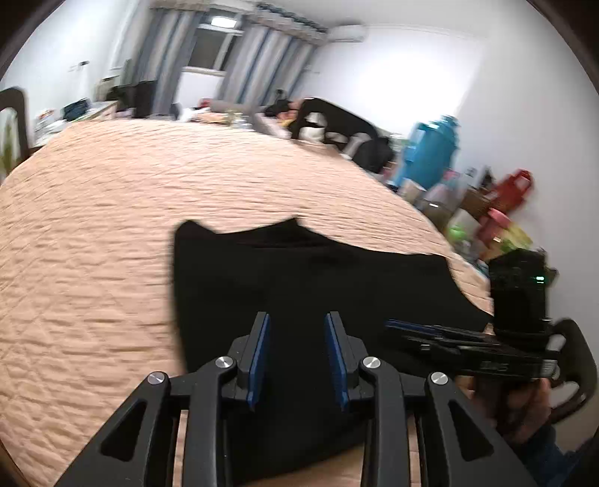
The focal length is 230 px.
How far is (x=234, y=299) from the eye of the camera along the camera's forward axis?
0.174 m

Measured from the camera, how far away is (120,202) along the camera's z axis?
205mm

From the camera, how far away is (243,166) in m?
0.387

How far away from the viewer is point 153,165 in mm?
287

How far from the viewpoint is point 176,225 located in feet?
0.717

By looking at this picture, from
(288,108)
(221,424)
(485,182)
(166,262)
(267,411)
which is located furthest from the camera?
(288,108)

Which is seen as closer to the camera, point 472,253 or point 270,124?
point 472,253

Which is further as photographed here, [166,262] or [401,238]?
[401,238]

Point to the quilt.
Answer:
[94,225]

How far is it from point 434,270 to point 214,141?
507 millimetres

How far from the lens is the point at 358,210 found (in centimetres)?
43.3

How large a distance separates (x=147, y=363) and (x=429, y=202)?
73.6 cm

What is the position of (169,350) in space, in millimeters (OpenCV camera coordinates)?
(-86, 63, 131)

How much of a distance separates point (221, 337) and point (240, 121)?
1.857 meters

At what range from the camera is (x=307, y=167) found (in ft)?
1.698

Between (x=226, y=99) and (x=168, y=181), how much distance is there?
165.96 inches

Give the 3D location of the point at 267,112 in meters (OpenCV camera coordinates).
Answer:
(-0.426, -2.168, 2.952)

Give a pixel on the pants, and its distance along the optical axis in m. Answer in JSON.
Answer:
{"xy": [300, 285], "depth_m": 0.208}

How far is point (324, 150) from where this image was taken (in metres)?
0.712
